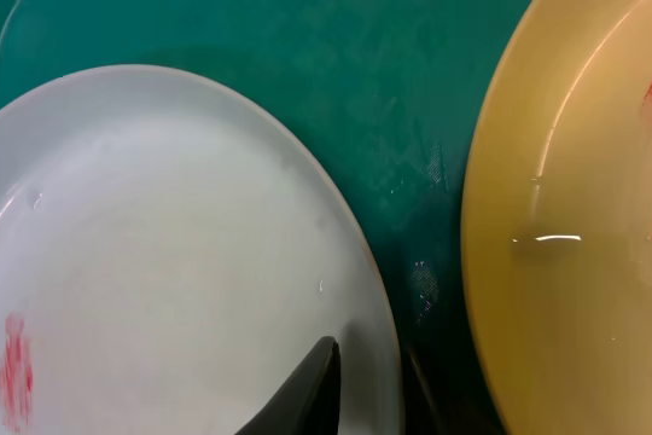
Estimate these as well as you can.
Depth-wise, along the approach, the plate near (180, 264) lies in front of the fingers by 3.0 cm.
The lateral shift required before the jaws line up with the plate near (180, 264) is 5.7 cm left.
